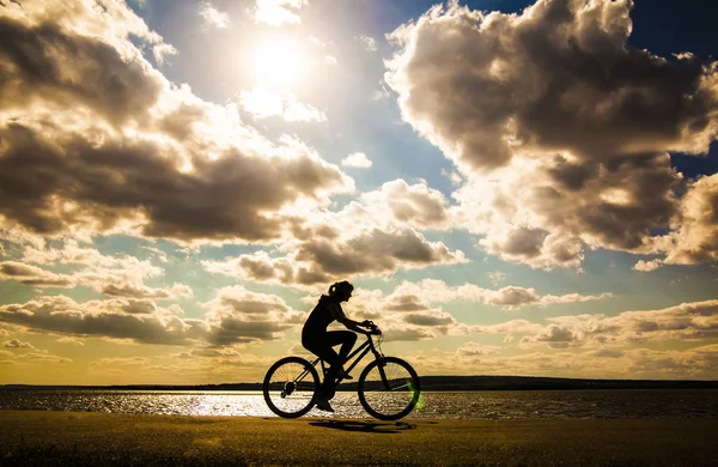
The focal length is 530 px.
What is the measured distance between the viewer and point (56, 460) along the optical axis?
549cm

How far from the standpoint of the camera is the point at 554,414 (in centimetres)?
4812

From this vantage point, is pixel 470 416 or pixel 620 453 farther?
pixel 470 416

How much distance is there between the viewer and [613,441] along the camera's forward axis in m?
7.55

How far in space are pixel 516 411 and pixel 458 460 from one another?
56.9 metres

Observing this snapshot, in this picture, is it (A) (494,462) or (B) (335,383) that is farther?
(B) (335,383)

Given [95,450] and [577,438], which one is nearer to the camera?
[95,450]

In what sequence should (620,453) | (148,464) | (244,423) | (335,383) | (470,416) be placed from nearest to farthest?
(148,464), (620,453), (244,423), (335,383), (470,416)

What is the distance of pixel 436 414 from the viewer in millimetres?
53125

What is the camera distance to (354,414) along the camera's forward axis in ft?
190

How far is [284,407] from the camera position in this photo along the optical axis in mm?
12156

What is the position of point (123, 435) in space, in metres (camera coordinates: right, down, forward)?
(-3.31, 2.84, 7.42)

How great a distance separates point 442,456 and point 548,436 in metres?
2.74

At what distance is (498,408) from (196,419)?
6768 cm

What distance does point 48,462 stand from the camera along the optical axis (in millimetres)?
5379

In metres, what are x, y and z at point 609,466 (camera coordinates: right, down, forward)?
(2.74, 2.54, 5.75)

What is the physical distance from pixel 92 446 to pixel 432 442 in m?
4.32

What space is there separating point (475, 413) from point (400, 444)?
2029 inches

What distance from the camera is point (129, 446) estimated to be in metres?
6.51

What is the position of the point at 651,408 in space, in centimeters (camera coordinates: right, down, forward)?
(3404, 2040, 6125)

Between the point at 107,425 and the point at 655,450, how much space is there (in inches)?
318

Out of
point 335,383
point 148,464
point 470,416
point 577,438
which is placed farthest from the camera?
point 470,416

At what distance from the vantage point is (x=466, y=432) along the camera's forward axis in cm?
834
